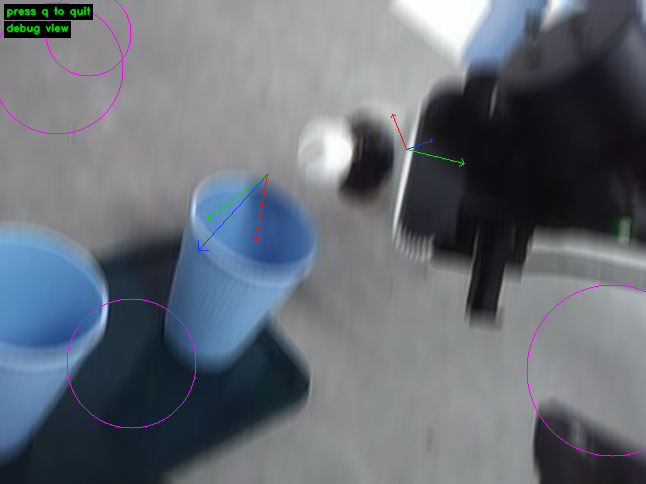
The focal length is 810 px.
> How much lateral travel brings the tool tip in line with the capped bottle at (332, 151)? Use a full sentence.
Compared with the fingertips, the capped bottle at (332, 151) sits off to the side by 5 cm to the right.
